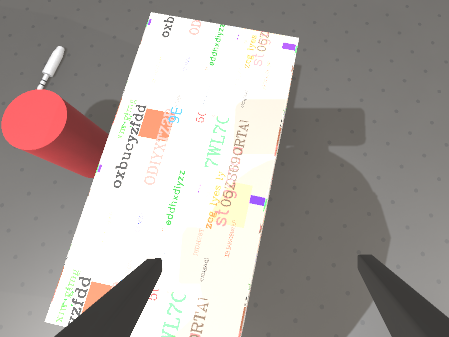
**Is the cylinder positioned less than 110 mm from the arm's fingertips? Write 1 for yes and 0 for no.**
0

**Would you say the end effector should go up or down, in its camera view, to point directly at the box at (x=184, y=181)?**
up

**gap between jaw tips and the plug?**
~247 mm

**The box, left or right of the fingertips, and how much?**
left by 35 mm

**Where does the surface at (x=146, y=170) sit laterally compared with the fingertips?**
left by 53 mm

